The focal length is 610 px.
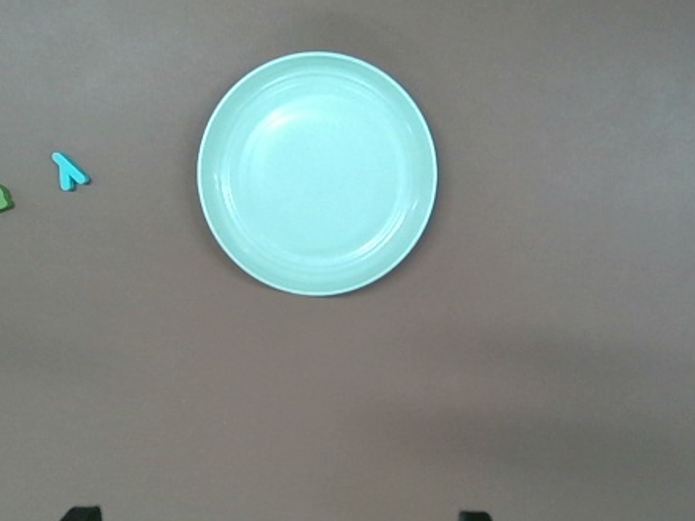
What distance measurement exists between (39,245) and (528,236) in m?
0.440

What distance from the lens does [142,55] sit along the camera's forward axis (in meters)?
0.517

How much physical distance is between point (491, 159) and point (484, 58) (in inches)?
3.27

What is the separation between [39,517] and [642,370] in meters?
0.607

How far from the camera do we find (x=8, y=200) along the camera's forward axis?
1.740 feet

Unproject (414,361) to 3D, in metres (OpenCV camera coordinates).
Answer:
(0.062, 0.094, 0.557)

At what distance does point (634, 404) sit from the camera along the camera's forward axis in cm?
56.5

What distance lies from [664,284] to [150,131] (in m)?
0.474

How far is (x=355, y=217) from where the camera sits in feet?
1.739

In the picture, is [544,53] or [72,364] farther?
[72,364]

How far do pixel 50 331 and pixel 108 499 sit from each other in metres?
0.180

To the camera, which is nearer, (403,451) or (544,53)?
(544,53)

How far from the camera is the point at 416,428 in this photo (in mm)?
567

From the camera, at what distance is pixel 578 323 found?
55.3 cm

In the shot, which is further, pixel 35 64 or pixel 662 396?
pixel 662 396

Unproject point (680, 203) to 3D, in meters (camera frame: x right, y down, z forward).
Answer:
(0.289, -0.049, 0.538)

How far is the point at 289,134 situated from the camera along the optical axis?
1.709 ft

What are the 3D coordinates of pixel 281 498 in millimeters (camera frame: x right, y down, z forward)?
(-65, 235, 578)

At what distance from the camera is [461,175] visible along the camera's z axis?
0.533 meters

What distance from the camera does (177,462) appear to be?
57.3 centimetres

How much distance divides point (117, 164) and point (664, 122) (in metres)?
0.471
